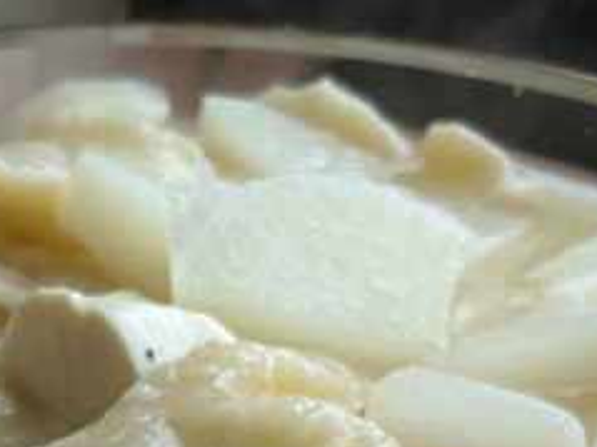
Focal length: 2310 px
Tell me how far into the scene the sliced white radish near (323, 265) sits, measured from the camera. Its depth is about 34.2 cm.
